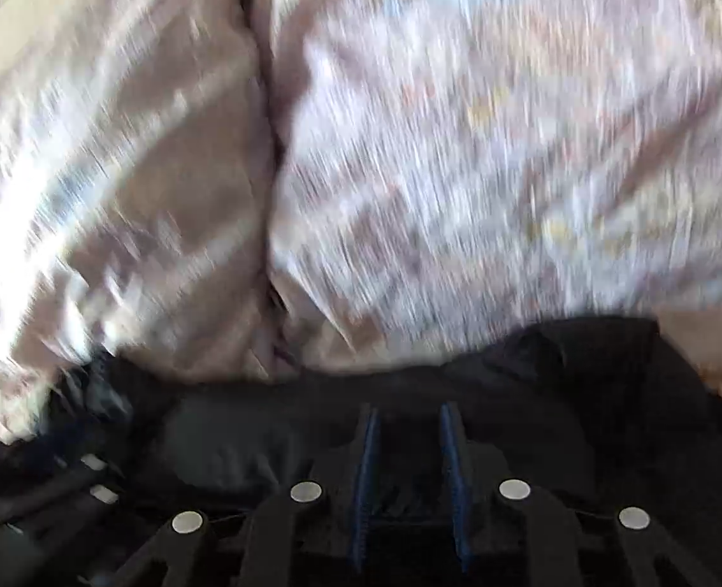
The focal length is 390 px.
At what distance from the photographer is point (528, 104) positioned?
0.139m

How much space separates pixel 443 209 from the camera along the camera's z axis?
0.175 m

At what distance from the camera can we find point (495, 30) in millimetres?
137

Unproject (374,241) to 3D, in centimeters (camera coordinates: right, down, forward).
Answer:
(0.6, -2.6, 19.6)

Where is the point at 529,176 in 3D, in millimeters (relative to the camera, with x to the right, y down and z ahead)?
(70, -51, 151)

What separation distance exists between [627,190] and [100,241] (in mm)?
282

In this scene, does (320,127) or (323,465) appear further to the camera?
(320,127)

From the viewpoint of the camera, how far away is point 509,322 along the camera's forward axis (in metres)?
0.194

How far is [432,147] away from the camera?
160 mm

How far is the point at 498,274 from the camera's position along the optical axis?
0.184 m

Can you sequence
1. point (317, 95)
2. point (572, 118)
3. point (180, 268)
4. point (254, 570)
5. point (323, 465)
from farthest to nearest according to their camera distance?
point (180, 268), point (317, 95), point (572, 118), point (323, 465), point (254, 570)

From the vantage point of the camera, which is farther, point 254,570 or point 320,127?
point 320,127

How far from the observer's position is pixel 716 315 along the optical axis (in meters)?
0.148

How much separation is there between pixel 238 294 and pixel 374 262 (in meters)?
0.087

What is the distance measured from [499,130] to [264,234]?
0.465 ft

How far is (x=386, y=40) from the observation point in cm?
15.9

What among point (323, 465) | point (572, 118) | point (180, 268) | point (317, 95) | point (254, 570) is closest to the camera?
point (254, 570)

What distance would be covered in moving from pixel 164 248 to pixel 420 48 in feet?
0.572

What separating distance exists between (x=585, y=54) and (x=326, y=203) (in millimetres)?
144

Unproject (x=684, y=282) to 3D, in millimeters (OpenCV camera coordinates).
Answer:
(161, -9, 149)

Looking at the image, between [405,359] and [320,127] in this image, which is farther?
[405,359]

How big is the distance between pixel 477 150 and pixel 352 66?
0.074 metres

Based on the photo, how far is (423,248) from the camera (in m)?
0.190
